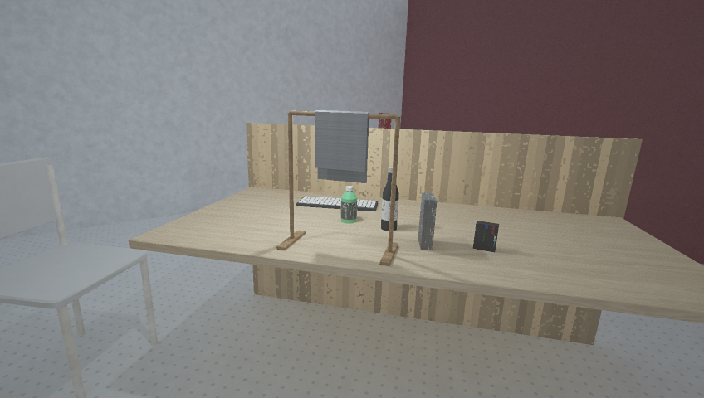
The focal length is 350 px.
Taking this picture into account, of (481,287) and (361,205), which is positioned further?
(361,205)

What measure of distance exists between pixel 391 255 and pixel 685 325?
1949 millimetres

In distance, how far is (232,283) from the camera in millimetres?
2210

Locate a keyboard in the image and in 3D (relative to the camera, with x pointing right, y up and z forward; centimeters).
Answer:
(335,203), at (-7.2, -2.0, 158.1)

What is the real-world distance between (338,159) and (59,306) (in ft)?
3.378

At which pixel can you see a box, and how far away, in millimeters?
(427, 221), 1112 millimeters

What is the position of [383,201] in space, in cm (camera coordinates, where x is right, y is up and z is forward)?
(11.4, -0.8, 129.1)

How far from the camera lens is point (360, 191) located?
178.8 centimetres

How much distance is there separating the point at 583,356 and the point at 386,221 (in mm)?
1200

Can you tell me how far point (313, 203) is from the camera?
1.576 m

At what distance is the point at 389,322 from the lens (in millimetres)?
1859

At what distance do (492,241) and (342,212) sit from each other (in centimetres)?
55.0

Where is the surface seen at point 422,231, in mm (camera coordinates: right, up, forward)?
(223, -104, 1122)

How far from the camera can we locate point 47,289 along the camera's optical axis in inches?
47.42

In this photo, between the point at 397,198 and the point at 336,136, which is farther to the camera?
the point at 397,198

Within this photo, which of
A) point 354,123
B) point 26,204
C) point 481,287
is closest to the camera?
point 481,287

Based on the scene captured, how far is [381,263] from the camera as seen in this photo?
1.019 meters

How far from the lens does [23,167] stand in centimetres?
138.3

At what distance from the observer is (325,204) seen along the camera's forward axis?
1569 mm
